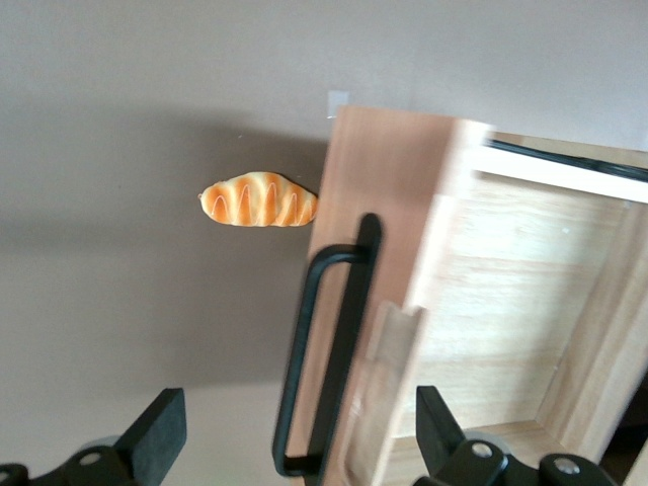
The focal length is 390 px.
Does the handle lie closer than 20 centimetres to the tips of the claw? (Y/N) Y
Relative to where the hand is now, is the small bread-shaped toy left or right? left
If I want the jaws centered on the small bread-shaped toy vertically in the wrist view, how far up or down do I go? up: 6.2 centimetres
